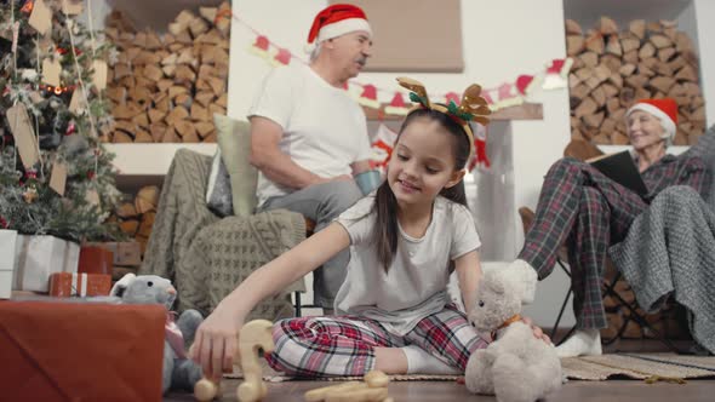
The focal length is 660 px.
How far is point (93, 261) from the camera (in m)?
2.426
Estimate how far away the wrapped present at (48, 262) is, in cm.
207.8
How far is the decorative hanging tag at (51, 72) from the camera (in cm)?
212.3
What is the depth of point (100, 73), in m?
2.543
